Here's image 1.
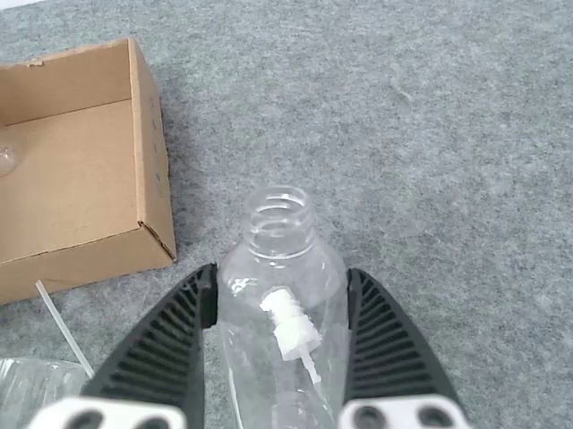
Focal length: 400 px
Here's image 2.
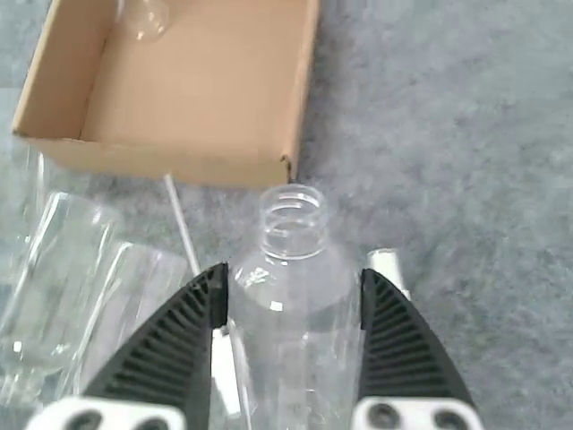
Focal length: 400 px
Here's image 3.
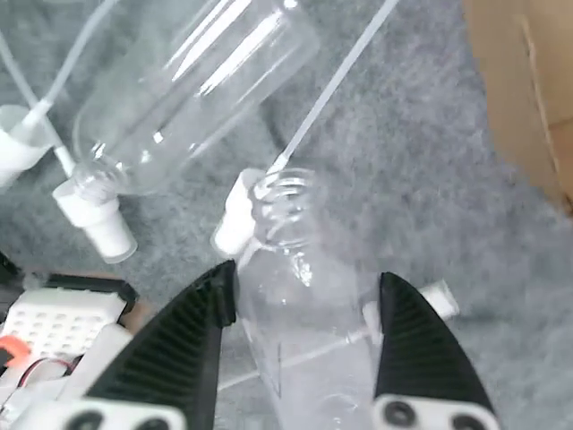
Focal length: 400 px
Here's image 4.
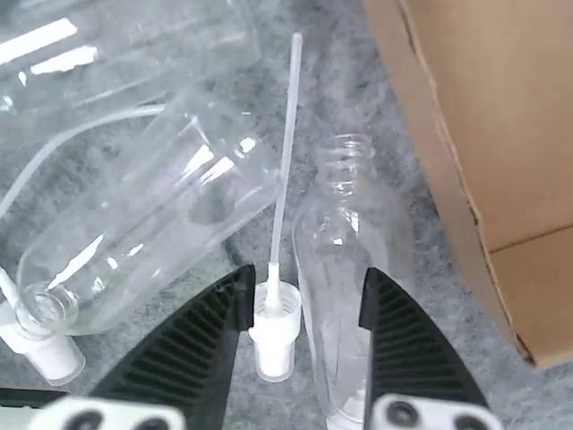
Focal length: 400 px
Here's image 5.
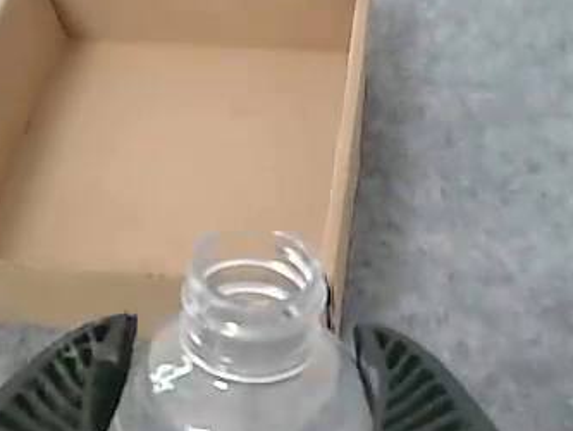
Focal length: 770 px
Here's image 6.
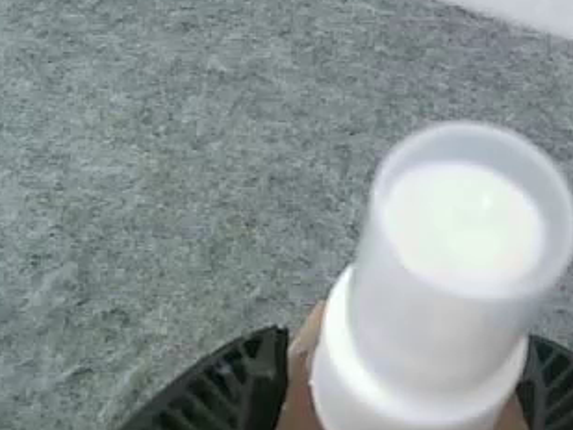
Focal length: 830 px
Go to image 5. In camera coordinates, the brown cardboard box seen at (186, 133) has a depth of 352 mm.
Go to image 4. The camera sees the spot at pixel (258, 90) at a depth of 146 mm.
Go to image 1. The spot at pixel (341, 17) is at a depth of 426 mm.
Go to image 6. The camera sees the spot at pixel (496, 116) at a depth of 285 mm.
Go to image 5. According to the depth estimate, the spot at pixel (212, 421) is 122 mm from the camera.
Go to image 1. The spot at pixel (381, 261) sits 277 mm from the camera.
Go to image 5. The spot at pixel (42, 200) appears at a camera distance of 335 mm.
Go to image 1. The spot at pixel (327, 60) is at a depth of 391 mm.
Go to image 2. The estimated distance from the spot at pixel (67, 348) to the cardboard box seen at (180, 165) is 131 mm.
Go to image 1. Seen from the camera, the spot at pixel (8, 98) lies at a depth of 317 mm.
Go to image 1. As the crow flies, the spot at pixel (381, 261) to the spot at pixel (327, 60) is 216 mm.
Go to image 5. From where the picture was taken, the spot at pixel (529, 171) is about 335 mm away.
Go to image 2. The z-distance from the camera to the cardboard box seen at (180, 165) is 252 mm.
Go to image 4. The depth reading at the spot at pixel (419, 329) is 102 mm.
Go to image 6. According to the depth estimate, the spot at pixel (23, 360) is 245 mm from the camera.
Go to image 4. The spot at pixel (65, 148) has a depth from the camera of 154 mm.
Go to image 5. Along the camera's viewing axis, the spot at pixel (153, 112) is 360 mm out.
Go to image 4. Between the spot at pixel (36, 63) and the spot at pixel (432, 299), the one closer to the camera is the spot at pixel (36, 63).
